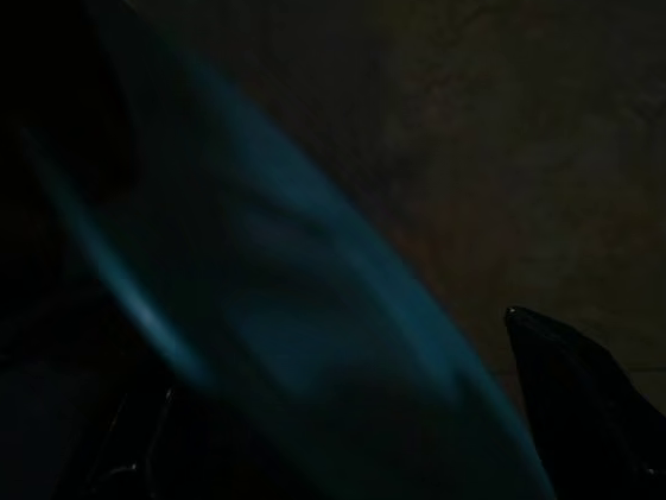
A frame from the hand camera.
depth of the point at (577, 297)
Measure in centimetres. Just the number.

36.6

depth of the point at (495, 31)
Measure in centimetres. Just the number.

29.8

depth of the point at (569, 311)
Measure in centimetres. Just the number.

38.1

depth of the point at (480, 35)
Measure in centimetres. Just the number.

30.8

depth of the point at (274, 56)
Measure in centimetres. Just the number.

49.0

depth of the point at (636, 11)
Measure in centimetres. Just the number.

24.3

